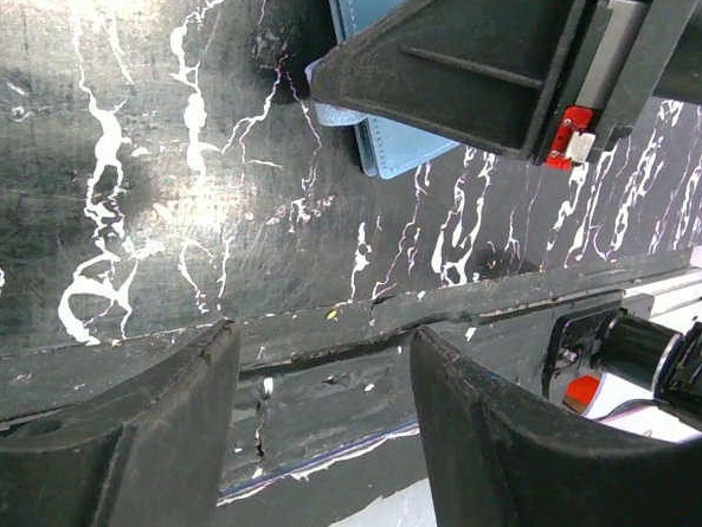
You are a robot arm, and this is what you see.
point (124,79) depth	17.6 cm.
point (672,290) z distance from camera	63.5 cm.
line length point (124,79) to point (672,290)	66.6 cm.
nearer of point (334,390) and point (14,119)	Point (14,119).
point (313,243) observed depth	25.2 cm.
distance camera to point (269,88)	21.3 cm.
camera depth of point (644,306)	57.4 cm.
